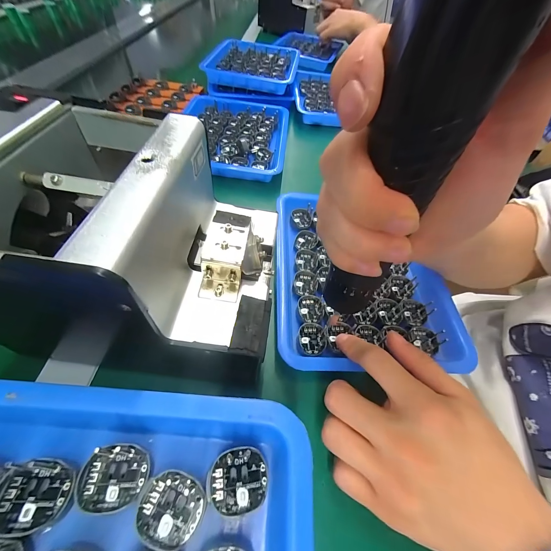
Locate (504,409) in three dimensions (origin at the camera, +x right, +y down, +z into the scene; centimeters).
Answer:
(23.1, 13.6, 25.6)

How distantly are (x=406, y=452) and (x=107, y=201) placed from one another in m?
0.205

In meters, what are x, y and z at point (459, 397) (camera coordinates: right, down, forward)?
(0.125, 0.083, 0.172)

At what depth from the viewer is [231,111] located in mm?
454

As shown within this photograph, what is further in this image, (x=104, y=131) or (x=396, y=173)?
(x=104, y=131)

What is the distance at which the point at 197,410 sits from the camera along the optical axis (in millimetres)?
122

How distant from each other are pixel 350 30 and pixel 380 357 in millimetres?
866

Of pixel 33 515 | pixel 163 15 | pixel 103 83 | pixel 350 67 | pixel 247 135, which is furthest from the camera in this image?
pixel 163 15

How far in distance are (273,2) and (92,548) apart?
114.8 centimetres

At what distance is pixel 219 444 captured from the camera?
0.131 metres

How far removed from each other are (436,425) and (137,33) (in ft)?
8.532

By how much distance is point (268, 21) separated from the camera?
0.817 meters

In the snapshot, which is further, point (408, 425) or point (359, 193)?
point (408, 425)

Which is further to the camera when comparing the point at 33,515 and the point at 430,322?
the point at 430,322

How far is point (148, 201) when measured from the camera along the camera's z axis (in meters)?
0.114

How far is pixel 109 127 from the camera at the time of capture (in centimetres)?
16.6

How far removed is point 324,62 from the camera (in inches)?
25.47

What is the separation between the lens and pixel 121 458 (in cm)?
11.9

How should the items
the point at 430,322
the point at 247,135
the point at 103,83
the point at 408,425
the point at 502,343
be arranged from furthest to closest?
the point at 103,83 > the point at 247,135 > the point at 502,343 > the point at 430,322 > the point at 408,425

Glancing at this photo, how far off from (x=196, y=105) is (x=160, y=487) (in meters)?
0.525

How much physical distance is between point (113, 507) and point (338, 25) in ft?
3.127

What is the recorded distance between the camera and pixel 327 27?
66.1cm

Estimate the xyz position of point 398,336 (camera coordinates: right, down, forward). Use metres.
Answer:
(0.099, 0.049, 0.204)
